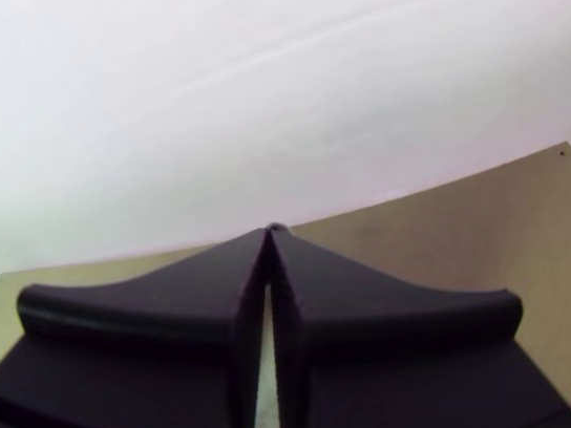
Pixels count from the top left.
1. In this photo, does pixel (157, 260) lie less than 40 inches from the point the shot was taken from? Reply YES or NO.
YES
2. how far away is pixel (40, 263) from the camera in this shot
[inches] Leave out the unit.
26.3
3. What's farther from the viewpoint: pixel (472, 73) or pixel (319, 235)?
pixel (319, 235)
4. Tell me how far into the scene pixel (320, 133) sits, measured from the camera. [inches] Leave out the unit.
16.6
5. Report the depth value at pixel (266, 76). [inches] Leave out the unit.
14.4
